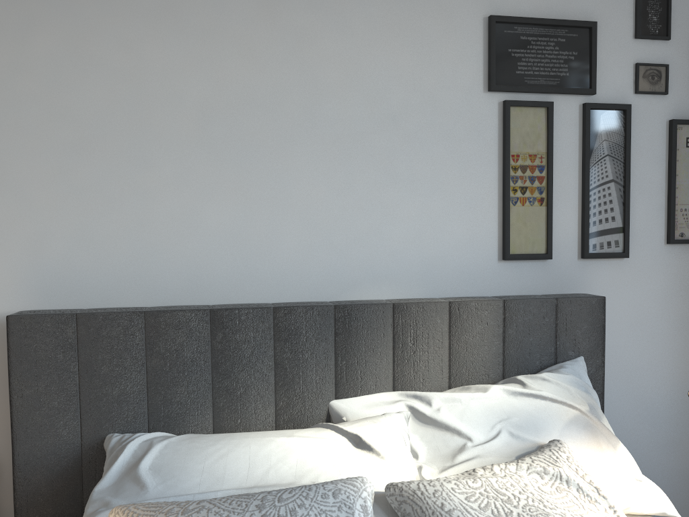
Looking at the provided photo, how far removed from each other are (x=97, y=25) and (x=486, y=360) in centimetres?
145

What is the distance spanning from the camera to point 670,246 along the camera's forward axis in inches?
79.7

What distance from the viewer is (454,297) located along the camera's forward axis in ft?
5.98

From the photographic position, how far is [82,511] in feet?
5.13

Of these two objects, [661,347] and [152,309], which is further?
[661,347]

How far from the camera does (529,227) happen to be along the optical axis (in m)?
1.91

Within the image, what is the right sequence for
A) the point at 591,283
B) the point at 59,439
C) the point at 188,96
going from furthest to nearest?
1. the point at 591,283
2. the point at 188,96
3. the point at 59,439

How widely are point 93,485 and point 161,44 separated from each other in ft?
3.99

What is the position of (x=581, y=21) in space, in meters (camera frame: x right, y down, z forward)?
(0.76, -0.79, 1.90)

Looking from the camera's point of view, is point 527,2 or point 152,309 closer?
point 152,309

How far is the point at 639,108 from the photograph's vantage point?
198 cm

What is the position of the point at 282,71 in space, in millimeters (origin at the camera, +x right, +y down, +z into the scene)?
(-183, -584, 1756)

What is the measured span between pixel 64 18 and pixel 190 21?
34 cm

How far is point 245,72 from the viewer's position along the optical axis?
5.70 ft

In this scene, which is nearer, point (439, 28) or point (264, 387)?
point (264, 387)

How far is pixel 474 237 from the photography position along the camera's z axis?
1892mm

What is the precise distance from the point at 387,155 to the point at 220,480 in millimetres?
1039

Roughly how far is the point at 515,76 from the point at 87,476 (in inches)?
66.8

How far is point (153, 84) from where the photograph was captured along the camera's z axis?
1.69 metres

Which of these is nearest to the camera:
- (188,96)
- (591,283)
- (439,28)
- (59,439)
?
(59,439)

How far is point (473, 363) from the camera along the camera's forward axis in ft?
5.70

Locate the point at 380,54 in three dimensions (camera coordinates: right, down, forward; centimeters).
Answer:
(11, -65, 181)

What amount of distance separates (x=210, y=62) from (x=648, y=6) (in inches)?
56.2
